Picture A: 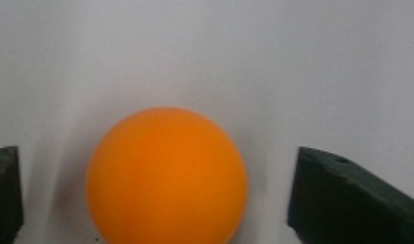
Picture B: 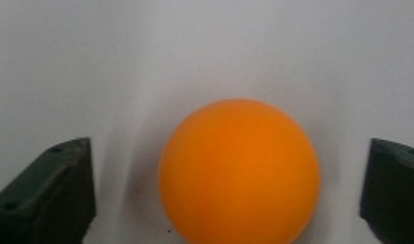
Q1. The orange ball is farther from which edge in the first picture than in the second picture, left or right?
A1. right

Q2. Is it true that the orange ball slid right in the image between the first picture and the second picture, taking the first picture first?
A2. yes

